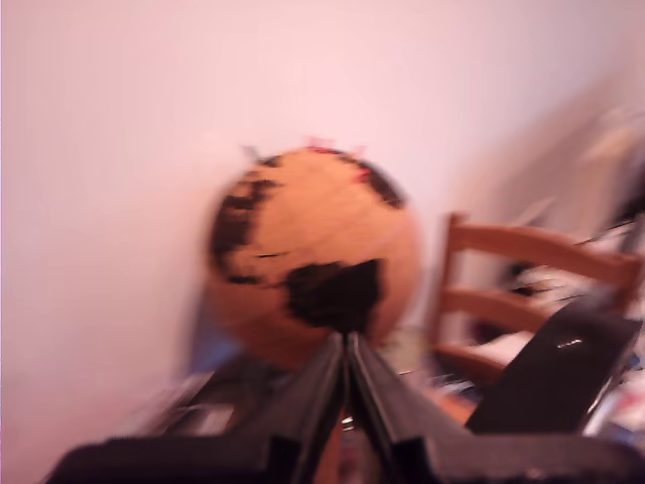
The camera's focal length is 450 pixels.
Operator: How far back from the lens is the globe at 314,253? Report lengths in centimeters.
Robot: 42.2
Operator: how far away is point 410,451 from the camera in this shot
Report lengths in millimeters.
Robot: 62
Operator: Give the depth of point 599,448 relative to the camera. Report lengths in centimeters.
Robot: 5.4
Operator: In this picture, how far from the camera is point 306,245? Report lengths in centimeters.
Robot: 42.2
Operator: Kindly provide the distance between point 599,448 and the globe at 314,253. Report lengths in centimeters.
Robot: 37.1
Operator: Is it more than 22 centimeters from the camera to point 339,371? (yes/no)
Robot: no
